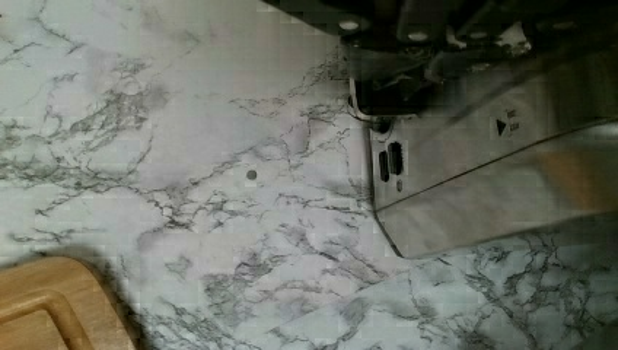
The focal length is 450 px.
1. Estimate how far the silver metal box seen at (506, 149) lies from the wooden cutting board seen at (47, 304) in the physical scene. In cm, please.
About 21.1 cm
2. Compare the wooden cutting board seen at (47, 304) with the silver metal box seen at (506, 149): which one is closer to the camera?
The silver metal box
